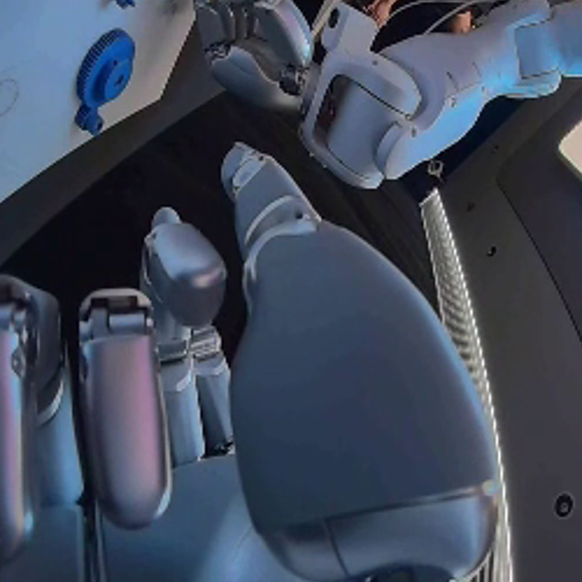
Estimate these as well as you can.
Query: The spot at pixel (x=490, y=364) or the spot at pixel (x=124, y=64): which one is nearer the camera?
a) the spot at pixel (x=490, y=364) b) the spot at pixel (x=124, y=64)
Result: b
Query: How far is the spot at pixel (x=490, y=364) to the spot at pixel (x=96, y=43)?
a) 215.3 centimetres b) 315.4 centimetres c) 462.2 centimetres d) 146.9 centimetres
Result: a
Query: Find the distance between the spot at pixel (x=8, y=22) and the camera.
a) 9.9 centimetres b) 18.9 centimetres c) 5.2 centimetres d) 2.7 centimetres
Result: a
Query: Who's farther from the camera here, the spot at pixel (x=87, y=94) or the spot at pixel (x=43, y=52)?
a) the spot at pixel (x=43, y=52) b) the spot at pixel (x=87, y=94)
Result: b
